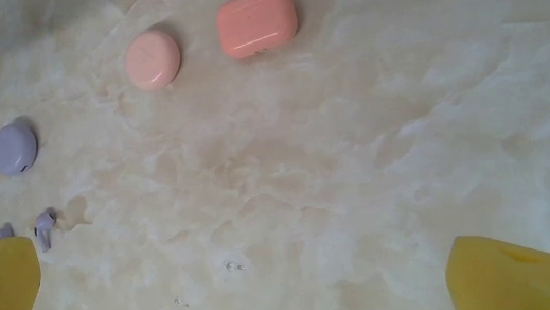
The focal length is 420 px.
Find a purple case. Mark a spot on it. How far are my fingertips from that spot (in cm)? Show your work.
Where the fingertips would meet: pixel (243, 257), depth ≈ 9.3 cm
Purple case: pixel (14, 148), depth ≈ 38.6 cm
Ahead = object depth - fingertip depth = 38.6 - 9.3 = 29.3 cm
Right of the fingertips ≈ -21.2 cm
Down from the fingertips ≈ 0.9 cm
Total distance = √(ahead² + right² + down²) = √(29.3² + (-21.2)² + 0.9²) = 36.2 cm
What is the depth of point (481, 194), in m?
0.231
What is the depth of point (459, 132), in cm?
24.1
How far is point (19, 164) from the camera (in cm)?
38.4
